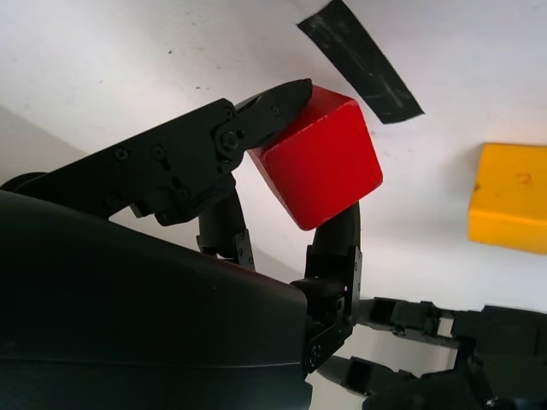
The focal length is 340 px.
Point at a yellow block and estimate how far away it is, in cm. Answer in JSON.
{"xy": [508, 208], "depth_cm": 17.2}
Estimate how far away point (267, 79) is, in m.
0.225
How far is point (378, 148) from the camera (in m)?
0.247
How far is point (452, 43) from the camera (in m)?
0.148
